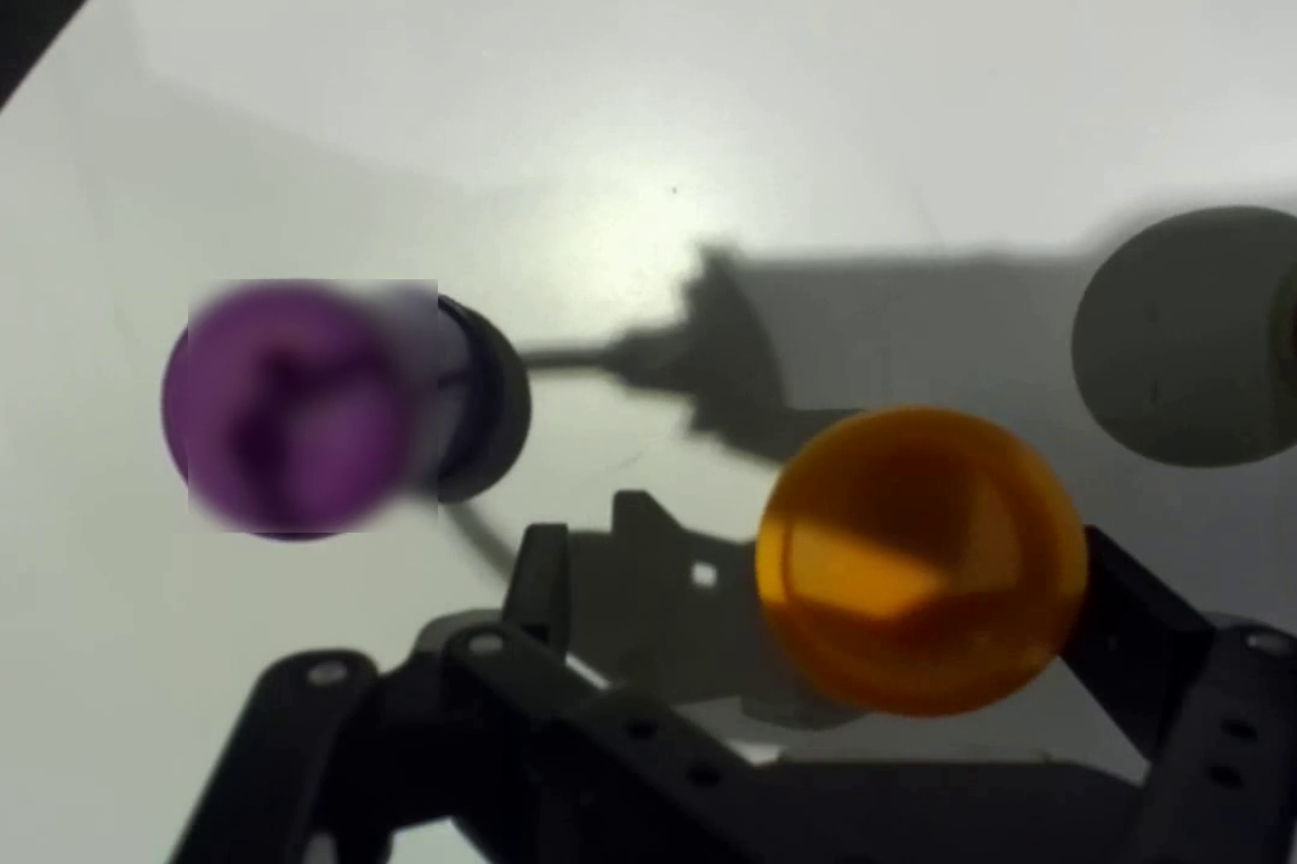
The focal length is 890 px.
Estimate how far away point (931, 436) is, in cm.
14.4
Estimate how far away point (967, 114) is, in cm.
18.2
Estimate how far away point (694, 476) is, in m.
0.203
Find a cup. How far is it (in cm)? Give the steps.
Position in the image: (920, 561)
Opposite edges: (755, 561), (1086, 561)
Size in the image = 1086 − 755 = 331 px
Actual size ≈ 5.2 cm
Depth = focal length × actual size ÷ size in the image = 890 × 5.2 ÷ 331 = 14.0 cm
